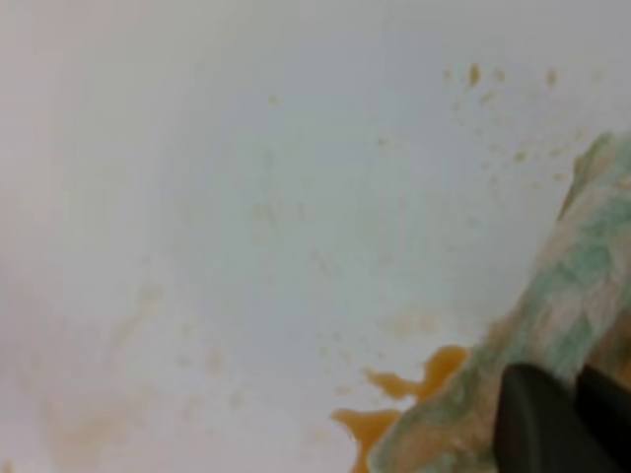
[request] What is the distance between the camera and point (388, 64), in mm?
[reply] About 227 mm.
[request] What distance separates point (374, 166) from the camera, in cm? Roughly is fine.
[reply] It's roughly 22 cm from the lens.
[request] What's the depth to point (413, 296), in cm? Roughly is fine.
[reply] That's 21 cm.
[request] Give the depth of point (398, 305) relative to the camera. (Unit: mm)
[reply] Approximately 210 mm.
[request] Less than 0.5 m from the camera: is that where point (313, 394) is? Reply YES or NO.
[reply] YES
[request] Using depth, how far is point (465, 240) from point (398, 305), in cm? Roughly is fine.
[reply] 3 cm
